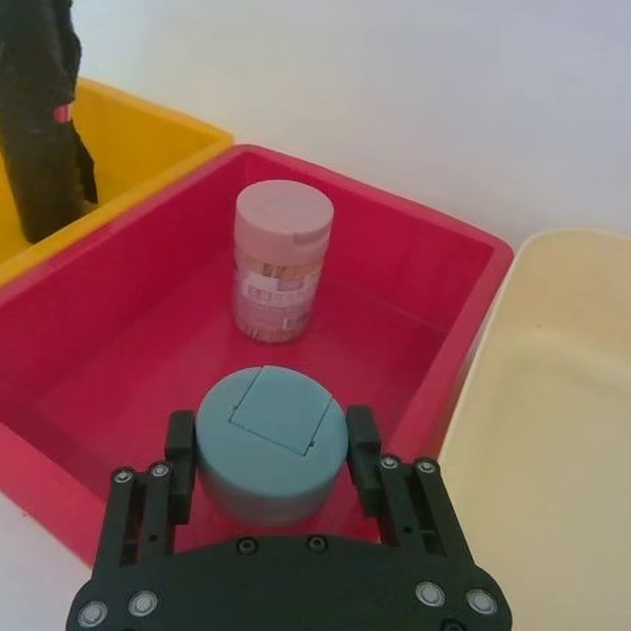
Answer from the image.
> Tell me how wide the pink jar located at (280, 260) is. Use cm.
Around 4.6 cm, I'd say.
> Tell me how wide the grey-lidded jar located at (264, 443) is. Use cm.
Around 4.8 cm, I'd say.
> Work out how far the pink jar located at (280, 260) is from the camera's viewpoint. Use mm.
It's about 254 mm away.
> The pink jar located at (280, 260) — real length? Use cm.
Around 8.9 cm, longest side.
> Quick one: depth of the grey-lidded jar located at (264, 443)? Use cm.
16.6 cm from the camera.
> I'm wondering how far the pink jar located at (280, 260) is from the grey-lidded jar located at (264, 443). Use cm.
Roughly 11.1 cm in a straight line.
